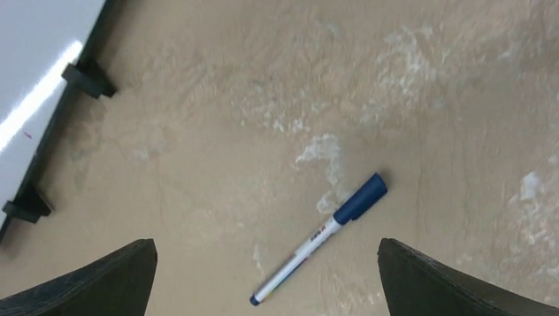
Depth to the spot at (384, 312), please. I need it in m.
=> The depth is 0.264 m.
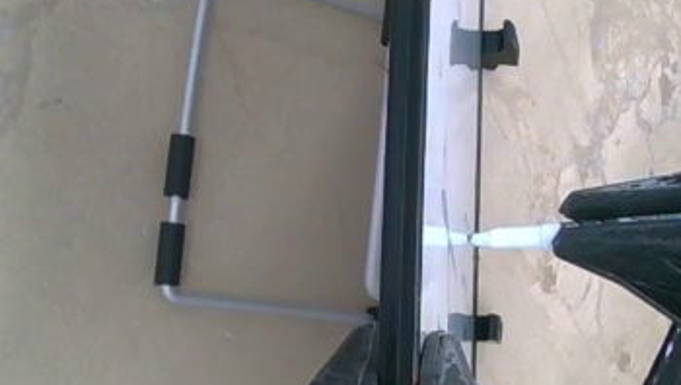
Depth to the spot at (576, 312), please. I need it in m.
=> The depth is 0.477 m.
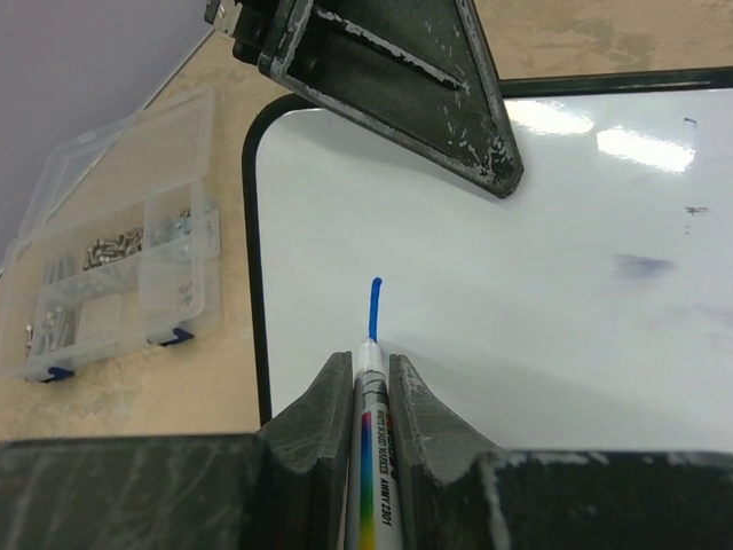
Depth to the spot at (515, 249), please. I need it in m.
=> The depth is 0.160 m.
